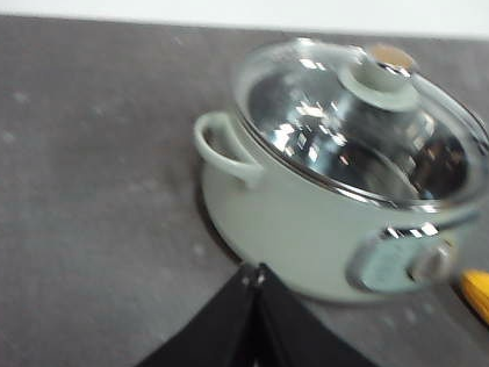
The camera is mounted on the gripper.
- Estimate how much forward motion is left before the fingertips draw even with the pot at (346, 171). In mm, please. Use a full sentence.
- The along-axis distance from the fingertips to the pot works out to 417 mm.
- how far left-right is the pot relative to the hand
In mm, please. Use a full sentence.
- The lateral move that lines the hand up with the pot is 100 mm to the right.
